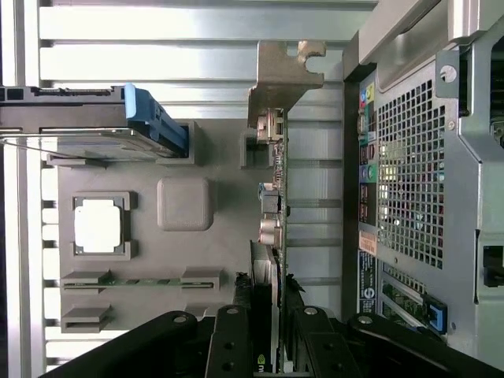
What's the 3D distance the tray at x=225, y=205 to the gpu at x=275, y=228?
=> 6.4 in.
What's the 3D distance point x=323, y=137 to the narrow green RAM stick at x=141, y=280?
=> 8.9 in.
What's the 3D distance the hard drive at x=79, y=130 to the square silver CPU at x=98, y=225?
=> 6.1 in.
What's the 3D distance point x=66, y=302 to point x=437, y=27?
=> 14.7 in.
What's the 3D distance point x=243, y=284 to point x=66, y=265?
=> 9.5 in.
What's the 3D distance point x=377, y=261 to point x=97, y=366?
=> 10.8 in.
